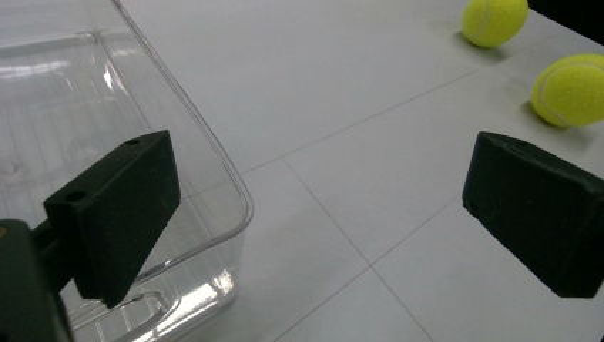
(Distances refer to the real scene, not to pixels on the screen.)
distance the point at column 188, row 312 to the point at column 476, row 254 ... 17 centimeters
measured distance the point at column 580, row 198 to the point at column 99, row 83 ... 27 centimeters
the point at column 143, row 133 to the point at column 516, row 84 dist ... 38 centimeters
the point at column 516, row 84 depth ... 34 centimeters
the point at column 188, row 312 depth value ... 14 centimeters
